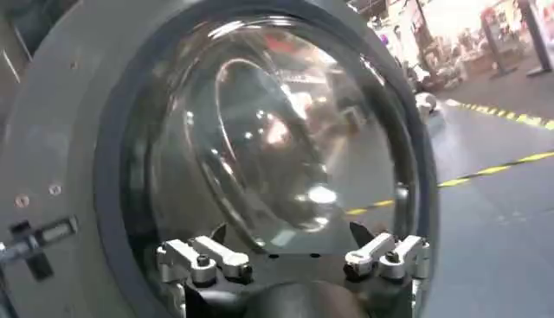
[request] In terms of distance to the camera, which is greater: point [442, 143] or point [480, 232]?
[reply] Point [442, 143]
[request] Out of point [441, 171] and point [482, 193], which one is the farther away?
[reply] Point [441, 171]
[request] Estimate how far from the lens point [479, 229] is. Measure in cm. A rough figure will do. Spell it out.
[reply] One hundred seven centimetres
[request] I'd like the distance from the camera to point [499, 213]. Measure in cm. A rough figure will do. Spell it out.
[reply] One hundred ten centimetres
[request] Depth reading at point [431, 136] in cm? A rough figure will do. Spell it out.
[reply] Two hundred eighty-eight centimetres
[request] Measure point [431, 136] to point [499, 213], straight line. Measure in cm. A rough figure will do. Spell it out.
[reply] One hundred ninety-six centimetres
